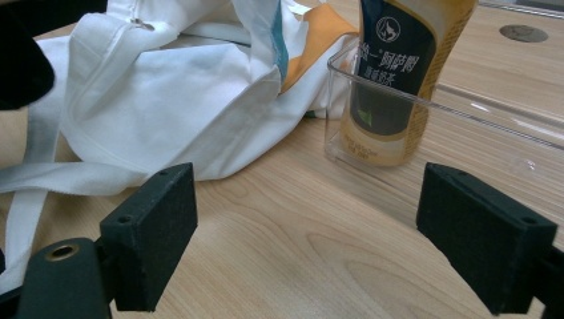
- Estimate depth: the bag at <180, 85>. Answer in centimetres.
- It's roughly 25.5 centimetres from the lens.
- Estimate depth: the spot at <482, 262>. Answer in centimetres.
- It's roughly 7.3 centimetres from the lens.
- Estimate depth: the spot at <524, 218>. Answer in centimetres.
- It's roughly 6.4 centimetres from the lens.
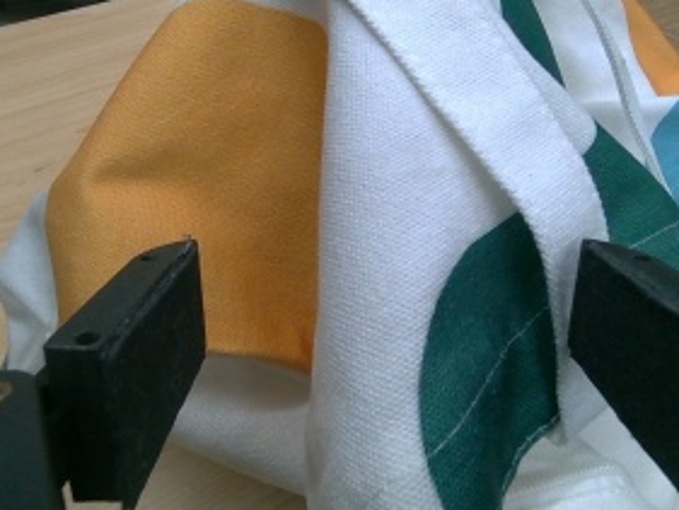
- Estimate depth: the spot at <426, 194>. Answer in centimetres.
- It's roughly 9.9 centimetres from the lens.
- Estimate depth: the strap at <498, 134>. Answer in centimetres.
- It's roughly 10.2 centimetres from the lens.
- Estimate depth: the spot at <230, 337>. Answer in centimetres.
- It's roughly 14.5 centimetres from the lens.
